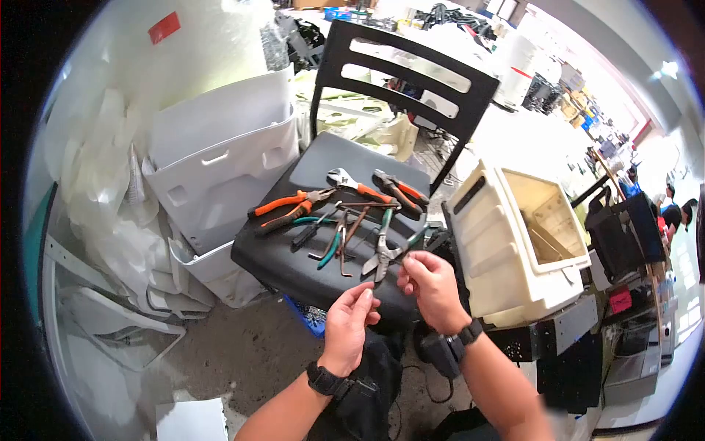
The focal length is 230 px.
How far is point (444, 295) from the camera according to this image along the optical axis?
0.28 metres

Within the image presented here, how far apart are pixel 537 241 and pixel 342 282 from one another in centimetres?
56.1

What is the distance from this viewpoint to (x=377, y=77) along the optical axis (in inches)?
51.89

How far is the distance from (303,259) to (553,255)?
0.65 meters

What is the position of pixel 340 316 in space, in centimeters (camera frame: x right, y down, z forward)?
(-3.9, 11.6, 29.5)

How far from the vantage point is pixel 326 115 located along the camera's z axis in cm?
83.6

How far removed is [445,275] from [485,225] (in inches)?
9.50

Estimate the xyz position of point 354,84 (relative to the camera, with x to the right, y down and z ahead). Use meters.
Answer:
(-0.034, -0.344, 0.445)

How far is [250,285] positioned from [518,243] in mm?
796

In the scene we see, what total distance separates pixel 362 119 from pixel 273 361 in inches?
38.79

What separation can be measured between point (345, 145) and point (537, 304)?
23.41 inches

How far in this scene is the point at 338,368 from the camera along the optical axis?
259 mm

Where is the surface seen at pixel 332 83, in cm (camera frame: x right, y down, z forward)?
(-8.2, -33.2, 42.6)

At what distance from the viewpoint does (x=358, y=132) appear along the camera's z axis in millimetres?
825

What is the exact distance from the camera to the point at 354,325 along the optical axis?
276mm

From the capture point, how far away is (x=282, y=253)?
424mm

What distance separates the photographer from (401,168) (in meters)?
0.58

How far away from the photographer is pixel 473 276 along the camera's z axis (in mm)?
501
